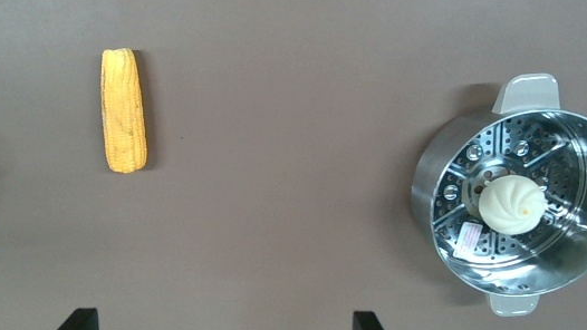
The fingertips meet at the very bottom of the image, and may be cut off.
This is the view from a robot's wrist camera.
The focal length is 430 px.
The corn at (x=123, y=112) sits 42.1 centimetres from the gripper's fingertips.
